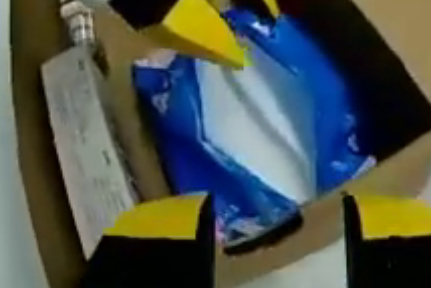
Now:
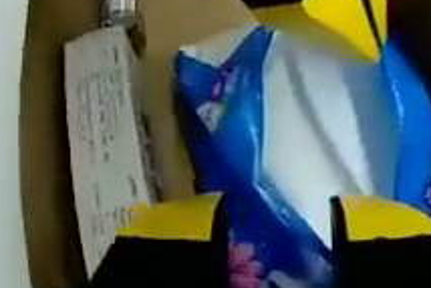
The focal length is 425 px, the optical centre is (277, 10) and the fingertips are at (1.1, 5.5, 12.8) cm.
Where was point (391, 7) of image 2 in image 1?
out of view
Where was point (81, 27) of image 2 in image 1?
[51, 51]
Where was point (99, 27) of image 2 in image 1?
[65, 50]
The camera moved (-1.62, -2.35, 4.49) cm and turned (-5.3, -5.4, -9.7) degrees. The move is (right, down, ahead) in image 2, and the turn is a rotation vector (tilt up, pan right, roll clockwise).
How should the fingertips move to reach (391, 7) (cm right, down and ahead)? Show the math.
Same point in image 1: out of view, so can't triangulate
Estimated depth: about 18.0 cm
Right of the camera: about 5.0 cm
Down from the camera: about -0.2 cm
Offset = (right, down, depth) - fingertips = (5.0, -0.2, 18.0) - (1.1, 5.5, 12.8) = (3.9, -5.7, 5.2) cm
Between the fingers? no
